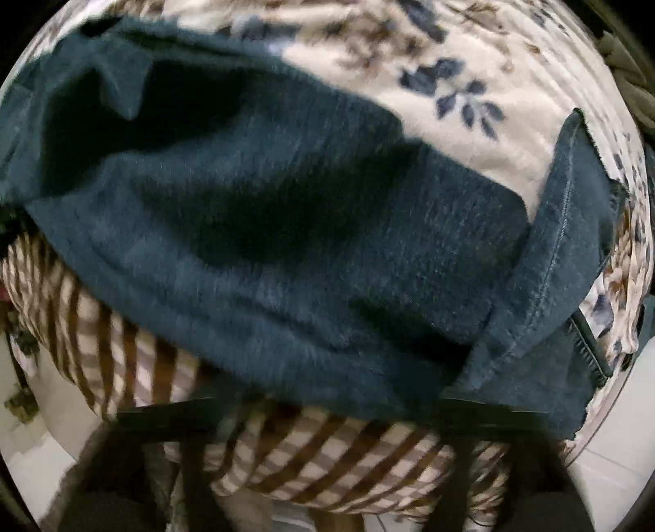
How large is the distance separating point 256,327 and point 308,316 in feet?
0.052

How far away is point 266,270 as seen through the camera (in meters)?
0.070

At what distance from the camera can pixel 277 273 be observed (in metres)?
0.070

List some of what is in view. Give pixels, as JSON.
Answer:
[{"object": "jeans", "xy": [286, 245]}]

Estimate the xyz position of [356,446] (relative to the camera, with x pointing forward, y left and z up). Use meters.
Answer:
(0.079, -0.011, -0.063)

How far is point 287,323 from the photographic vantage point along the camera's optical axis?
0.233 ft

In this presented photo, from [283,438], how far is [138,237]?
88mm

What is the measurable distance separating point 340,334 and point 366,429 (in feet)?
0.133

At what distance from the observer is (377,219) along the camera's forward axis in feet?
0.213

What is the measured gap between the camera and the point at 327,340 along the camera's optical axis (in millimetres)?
71

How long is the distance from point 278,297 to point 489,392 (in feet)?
0.237

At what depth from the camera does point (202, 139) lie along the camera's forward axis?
0.063 meters

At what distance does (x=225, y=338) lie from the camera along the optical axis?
0.070m

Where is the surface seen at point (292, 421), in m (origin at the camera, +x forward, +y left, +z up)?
(0.079, 0.012, -0.051)

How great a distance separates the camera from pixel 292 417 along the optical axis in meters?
0.078
